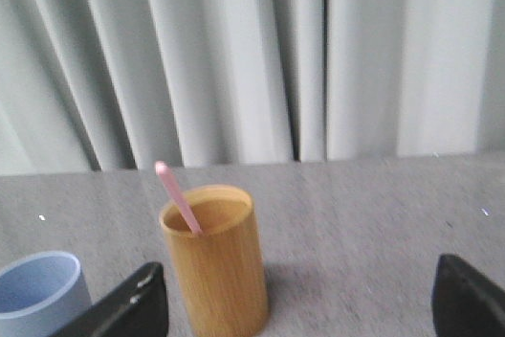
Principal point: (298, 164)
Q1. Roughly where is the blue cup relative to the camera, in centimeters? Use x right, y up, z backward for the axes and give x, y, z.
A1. (-23.5, -11.4, -43.3)

